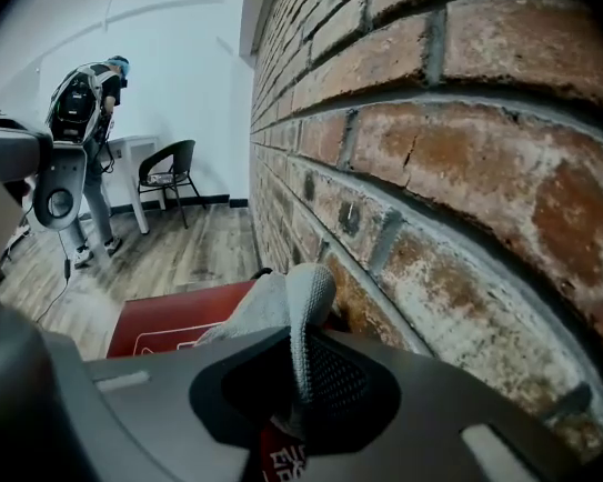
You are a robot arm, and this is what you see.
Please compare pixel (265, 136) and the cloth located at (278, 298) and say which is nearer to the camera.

The cloth located at (278, 298) sits closer.

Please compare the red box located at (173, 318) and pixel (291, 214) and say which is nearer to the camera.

The red box located at (173, 318) sits closer.

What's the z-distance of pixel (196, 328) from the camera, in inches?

I'd say 4.3 inches.

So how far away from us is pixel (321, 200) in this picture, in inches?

6.8 inches, roughly.

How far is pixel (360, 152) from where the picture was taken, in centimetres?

It's 10.8 centimetres away.

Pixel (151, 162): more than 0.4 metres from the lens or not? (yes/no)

Yes

